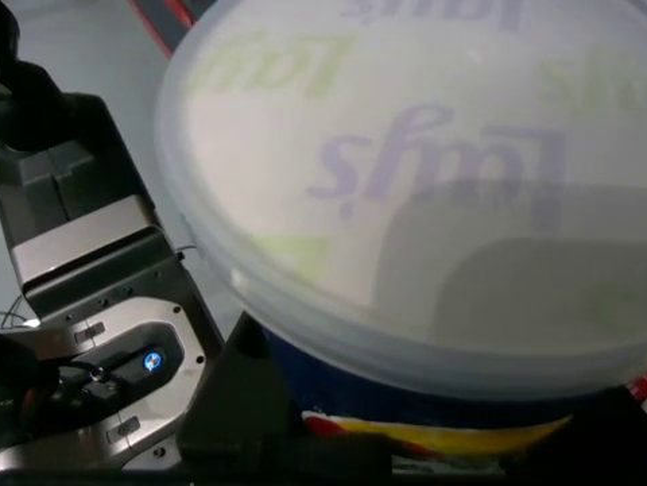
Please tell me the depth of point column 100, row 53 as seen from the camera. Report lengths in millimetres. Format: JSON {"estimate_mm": 1876}
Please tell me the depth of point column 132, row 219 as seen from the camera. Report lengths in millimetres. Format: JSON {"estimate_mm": 508}
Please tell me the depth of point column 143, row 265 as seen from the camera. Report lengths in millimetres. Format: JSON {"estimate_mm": 503}
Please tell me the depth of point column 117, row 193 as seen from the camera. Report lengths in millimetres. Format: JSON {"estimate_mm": 527}
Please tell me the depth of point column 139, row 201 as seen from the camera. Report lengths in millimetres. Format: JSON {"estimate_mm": 522}
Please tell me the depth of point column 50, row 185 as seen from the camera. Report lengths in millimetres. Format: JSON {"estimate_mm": 528}
